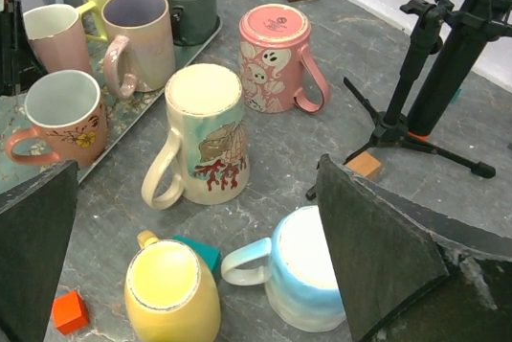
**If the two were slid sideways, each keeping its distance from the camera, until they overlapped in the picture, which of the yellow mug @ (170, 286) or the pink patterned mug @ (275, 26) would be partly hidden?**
the pink patterned mug

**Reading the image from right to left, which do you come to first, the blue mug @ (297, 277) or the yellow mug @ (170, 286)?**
the blue mug

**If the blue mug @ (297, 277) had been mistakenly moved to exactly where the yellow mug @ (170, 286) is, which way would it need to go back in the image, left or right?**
right

